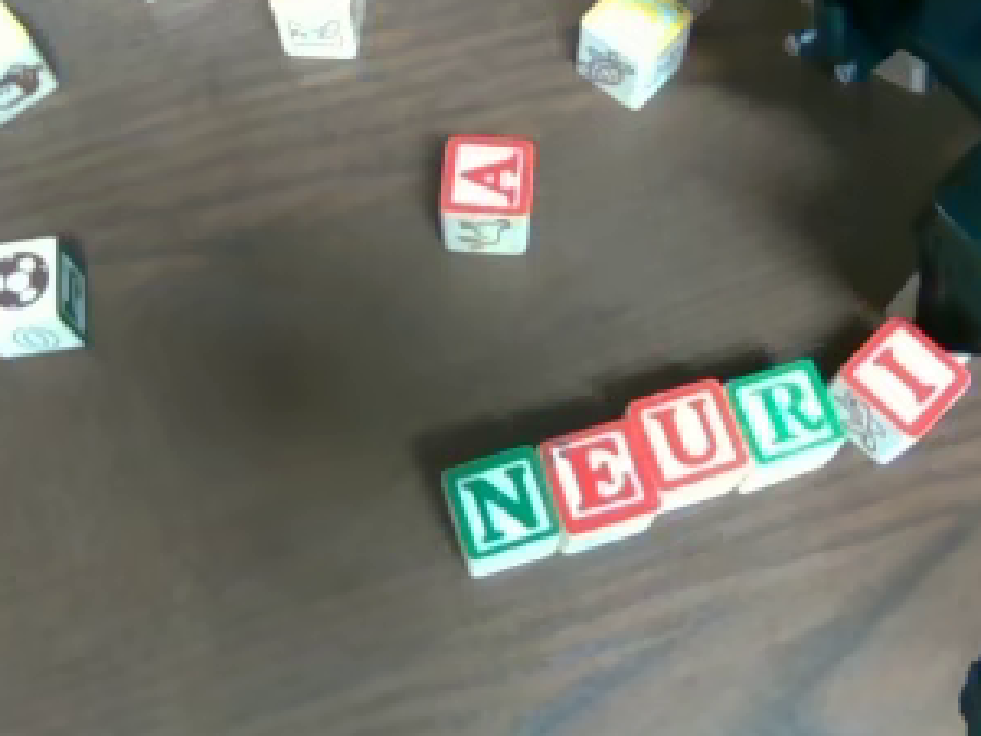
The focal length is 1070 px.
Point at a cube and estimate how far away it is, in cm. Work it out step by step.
Position in the image: (488, 161)
Opposite edges: (481, 254), (491, 139)
Size in pixels = √((491 - 481)² + (254 - 139)²) = 115 px
Real size ≈ 4.0 cm
Distance from the camera = focal length · real size / size in pixels = 1070 · 4.0 / 115 = 37.2 cm
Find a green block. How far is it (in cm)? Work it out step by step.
Position in the image: (495, 489)
Opposite edges: (487, 460), (517, 563)
Size in pixels = √((517 - 487)² + (563 - 460)²) = 107 px
Real size ≈ 3.2 cm
Distance from the camera = focal length · real size / size in pixels = 1070 · 3.2 / 107 = 32.0 cm
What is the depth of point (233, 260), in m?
0.384
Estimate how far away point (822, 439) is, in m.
0.319
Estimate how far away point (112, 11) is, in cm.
43.1
